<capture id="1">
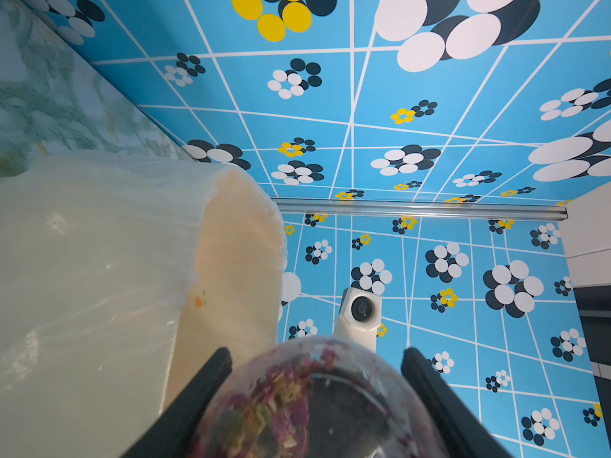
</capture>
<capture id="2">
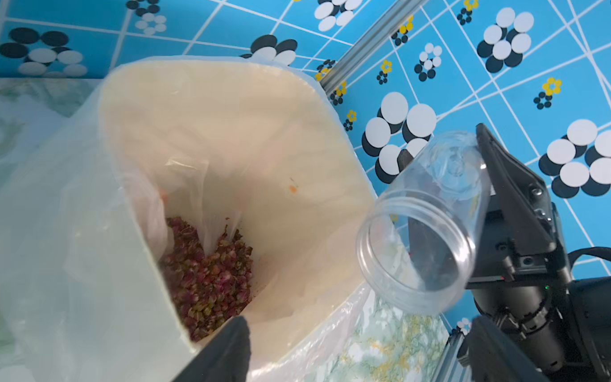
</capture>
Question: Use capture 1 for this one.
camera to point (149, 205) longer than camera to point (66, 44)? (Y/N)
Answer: N

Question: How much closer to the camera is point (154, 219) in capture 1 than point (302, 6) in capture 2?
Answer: 405 millimetres

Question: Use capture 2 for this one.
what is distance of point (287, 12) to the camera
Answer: 537 millimetres

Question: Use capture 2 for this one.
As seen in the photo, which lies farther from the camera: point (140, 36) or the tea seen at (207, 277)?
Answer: Point (140, 36)

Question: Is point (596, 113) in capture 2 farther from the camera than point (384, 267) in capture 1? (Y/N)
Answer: N

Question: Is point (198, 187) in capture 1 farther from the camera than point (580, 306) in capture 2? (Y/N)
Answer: N

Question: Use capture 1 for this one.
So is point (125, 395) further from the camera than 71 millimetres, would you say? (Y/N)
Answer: Y

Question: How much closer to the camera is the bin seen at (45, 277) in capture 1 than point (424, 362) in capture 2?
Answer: 551 millimetres

